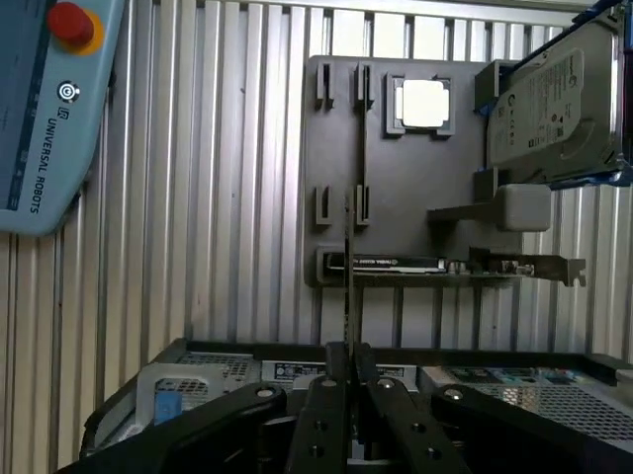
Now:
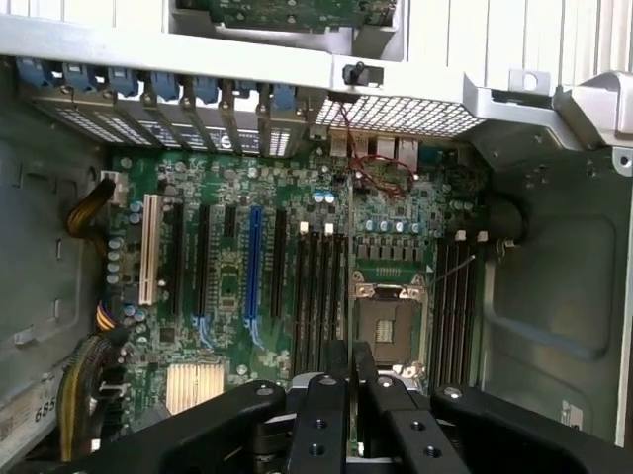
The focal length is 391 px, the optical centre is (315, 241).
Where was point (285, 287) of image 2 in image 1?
out of view
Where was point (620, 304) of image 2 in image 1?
out of view
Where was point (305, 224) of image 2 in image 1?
hidden
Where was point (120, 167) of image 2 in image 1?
hidden
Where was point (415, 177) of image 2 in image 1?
hidden
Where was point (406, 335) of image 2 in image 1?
out of view
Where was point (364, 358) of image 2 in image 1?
on the gripper
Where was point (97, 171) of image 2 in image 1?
hidden
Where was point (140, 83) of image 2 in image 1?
hidden
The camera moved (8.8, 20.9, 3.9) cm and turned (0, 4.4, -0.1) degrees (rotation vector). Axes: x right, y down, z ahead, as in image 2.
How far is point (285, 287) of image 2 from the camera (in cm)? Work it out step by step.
Same point in image 1: out of view, so can't triangulate
Estimated depth ~ 33.1 cm
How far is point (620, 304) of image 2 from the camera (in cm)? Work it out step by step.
Same point in image 1: out of view, so can't triangulate
Estimated depth ~ 22.0 cm
